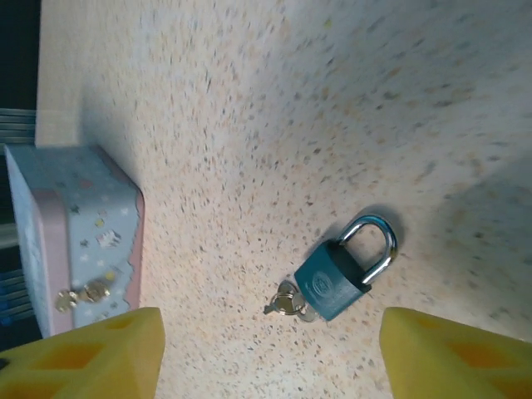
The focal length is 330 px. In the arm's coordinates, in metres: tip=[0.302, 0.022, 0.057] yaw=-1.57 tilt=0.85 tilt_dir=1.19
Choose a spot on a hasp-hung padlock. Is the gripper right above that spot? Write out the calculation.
Hasp-hung padlock: at (331, 280)
Spot straight below the gripper: (348, 284)
Gap right in the image ~ -0.007 m
Gap up in the image ~ 0.000 m
Image right, in the arm's axes = (cos(yaw), sin(yaw)) = (cos(-1.57), sin(-1.57)) = (0.001, -1.000)
Image up, in the arm's axes = (-sin(yaw), cos(yaw)) = (1.000, 0.001)
Move = gap right * image right + gap up * image up = -0.007 * (0.001, -1.000) + 0.000 * (1.000, 0.001) = (0.000, 0.007) m
Target = tip + move = (0.302, 0.022) + (0.000, 0.007) = (0.302, 0.029) m
Length of the move = sqrt(0.000**2 + 0.007**2) = 0.007 m
Lined up (within 0.02 m)? 0.007 < 0.02, so yes
